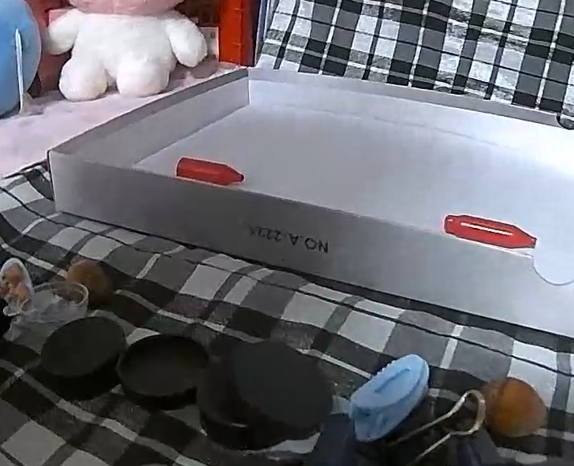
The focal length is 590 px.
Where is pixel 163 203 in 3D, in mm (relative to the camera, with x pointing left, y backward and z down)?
(60, -279, -14)

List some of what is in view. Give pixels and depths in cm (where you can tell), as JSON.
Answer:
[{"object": "binder clip", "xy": [425, 453]}, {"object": "brown nut", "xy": [512, 406], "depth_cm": 16.9}, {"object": "blue cap", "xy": [390, 387]}]

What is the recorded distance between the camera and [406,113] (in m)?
0.438

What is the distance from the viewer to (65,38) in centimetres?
56.6

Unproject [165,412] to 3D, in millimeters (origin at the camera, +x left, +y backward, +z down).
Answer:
(42, -186, 58)

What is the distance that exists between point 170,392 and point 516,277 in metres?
0.134

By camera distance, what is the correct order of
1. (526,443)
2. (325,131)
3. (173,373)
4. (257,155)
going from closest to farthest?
1. (526,443)
2. (173,373)
3. (257,155)
4. (325,131)

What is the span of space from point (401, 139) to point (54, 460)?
320 millimetres

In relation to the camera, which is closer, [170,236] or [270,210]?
[270,210]

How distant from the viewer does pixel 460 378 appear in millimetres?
193

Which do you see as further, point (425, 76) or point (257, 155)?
point (425, 76)

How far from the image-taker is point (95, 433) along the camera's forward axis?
0.587ft

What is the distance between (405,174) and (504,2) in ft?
0.791

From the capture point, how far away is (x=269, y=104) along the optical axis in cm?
48.8

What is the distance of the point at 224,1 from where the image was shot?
24.10 inches

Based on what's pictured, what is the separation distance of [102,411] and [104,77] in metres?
0.456

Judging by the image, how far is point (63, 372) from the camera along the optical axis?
191mm

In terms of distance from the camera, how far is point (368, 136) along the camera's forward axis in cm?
41.7
